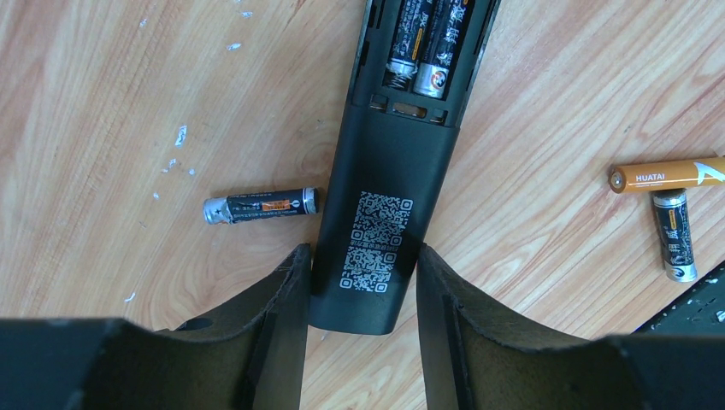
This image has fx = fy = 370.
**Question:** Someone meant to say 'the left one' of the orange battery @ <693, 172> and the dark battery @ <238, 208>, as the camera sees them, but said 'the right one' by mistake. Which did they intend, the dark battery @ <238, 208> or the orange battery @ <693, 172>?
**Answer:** the dark battery

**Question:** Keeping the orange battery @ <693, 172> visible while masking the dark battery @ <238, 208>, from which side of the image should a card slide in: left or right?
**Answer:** left

